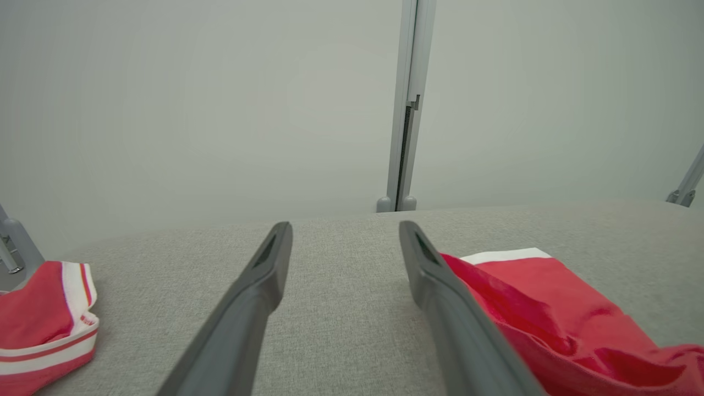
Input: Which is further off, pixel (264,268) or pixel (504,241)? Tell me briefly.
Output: Probably pixel (504,241).
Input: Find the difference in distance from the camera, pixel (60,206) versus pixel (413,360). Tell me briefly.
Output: Approximately 44 cm.
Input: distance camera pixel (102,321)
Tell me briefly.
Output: 23 cm or so.
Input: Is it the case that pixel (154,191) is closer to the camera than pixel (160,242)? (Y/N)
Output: N
